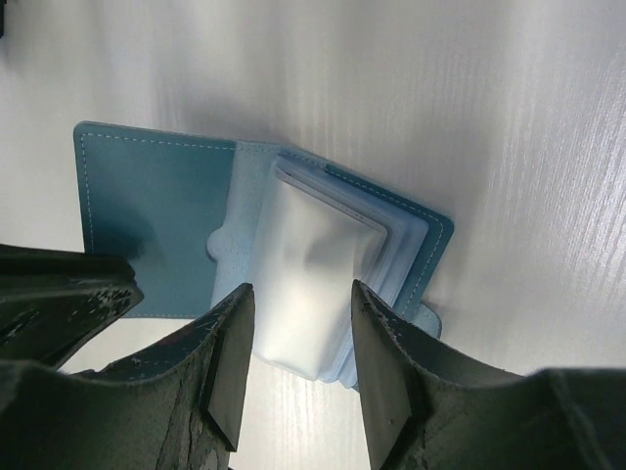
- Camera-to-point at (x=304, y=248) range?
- Roughly 16.7 centimetres.
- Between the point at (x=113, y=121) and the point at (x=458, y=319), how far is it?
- Roughly 20.8 centimetres.
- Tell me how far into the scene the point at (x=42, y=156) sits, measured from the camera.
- Roughly 26.0 centimetres.
